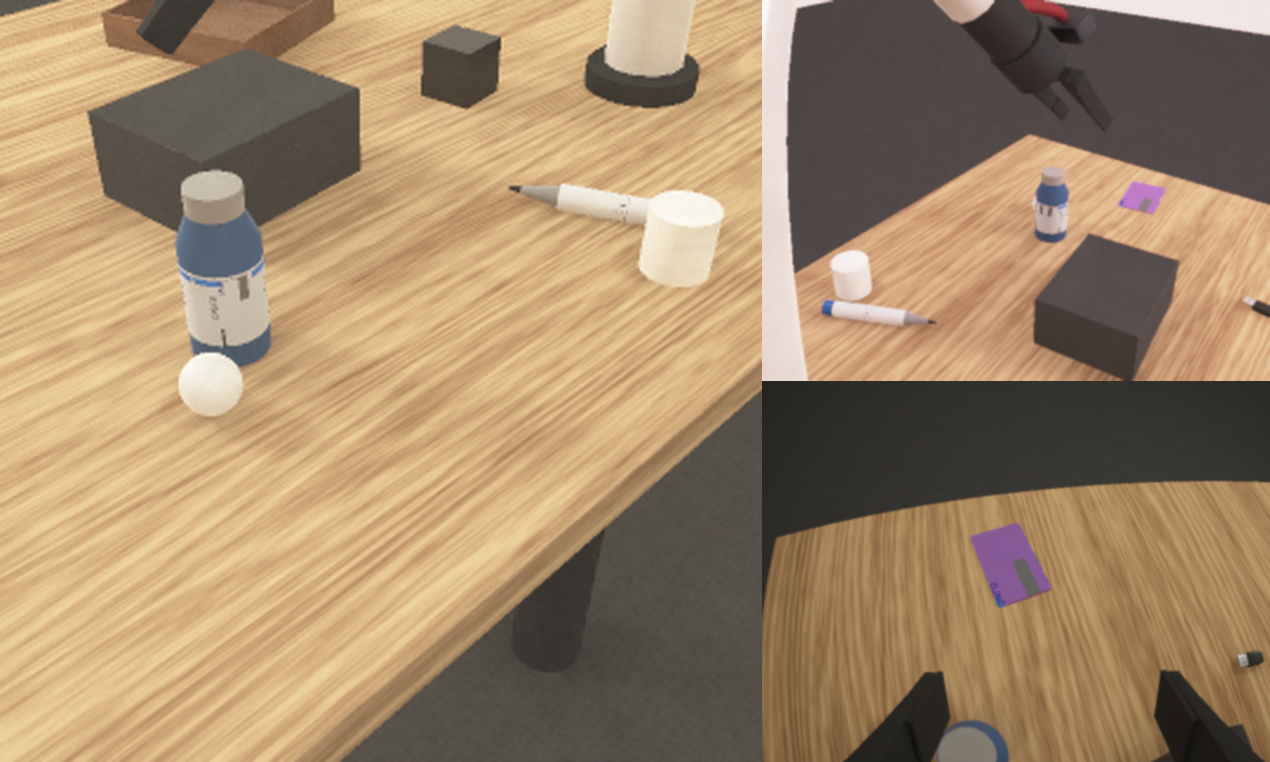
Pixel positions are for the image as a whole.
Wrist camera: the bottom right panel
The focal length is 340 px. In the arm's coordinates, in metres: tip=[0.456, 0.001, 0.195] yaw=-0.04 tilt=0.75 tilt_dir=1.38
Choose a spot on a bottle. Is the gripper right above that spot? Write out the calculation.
Bottle: pixel (972, 755)
Spot straight below the gripper: (1022, 734)
Error right in the picture ≈ -0.029 m
Error up in the picture ≈ -0.019 m
Picture right, in the arm's axes = (cos(yaw), sin(yaw)) = (cos(-0.04), sin(-0.04)) = (0.999, -0.040)
Picture up, in the arm's axes = (-sin(yaw), cos(yaw)) = (0.040, 0.999)
Move = error right × picture right + error up × picture up = -0.029 × (0.999, -0.040) + (-0.019) × (0.040, 0.999) = (-0.030, -0.018) m
Goal = tip + move = (0.456, 0.001) + (-0.030, -0.018) = (0.426, -0.017) m
Distance to move = √((-0.030)² + (-0.018)²) = 0.035 m
Lined up (within 0.02 m)? 0.035 ≥ 0.02, so no
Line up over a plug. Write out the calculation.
Plug: pixel (1250, 659)
Spot straight below the gripper: (1022, 734)
Error right in the picture ≈ 0.229 m
Error up in the picture ≈ 0.058 m
Picture right, in the arm's axes = (cos(yaw), sin(yaw)) = (cos(-0.04), sin(-0.04)) = (0.999, -0.040)
Picture up, in the arm's axes = (-sin(yaw), cos(yaw)) = (0.040, 0.999)
Move = error right × picture right + error up × picture up = 0.229 × (0.999, -0.040) + 0.058 × (0.040, 0.999) = (0.231, 0.049) m
Goal = tip + move = (0.456, 0.001) + (0.231, 0.049) = (0.687, 0.050) m
Distance to move = √(0.231² + 0.049²) = 0.236 m
Lined up before moving (within 0.02 m)? 0.236 ≥ 0.02, so no
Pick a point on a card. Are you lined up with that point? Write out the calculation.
Card: pixel (1009, 565)
Spot straight below the gripper: (1022, 734)
Error right in the picture ≈ -0.015 m
Error up in the picture ≈ 0.157 m
Picture right, in the arm's axes = (cos(yaw), sin(yaw)) = (cos(-0.04), sin(-0.04)) = (0.999, -0.040)
Picture up, in the arm's axes = (-sin(yaw), cos(yaw)) = (0.040, 0.999)
Move = error right × picture right + error up × picture up = -0.015 × (0.999, -0.040) + 0.157 × (0.040, 0.999) = (-0.009, 0.157) m
Goal = tip + move = (0.456, 0.001) + (-0.009, 0.157) = (0.447, 0.158) m
Distance to move = √((-0.009)² + 0.157²) = 0.157 m
Lined up (within 0.02 m)? 0.157 ≥ 0.02, so no
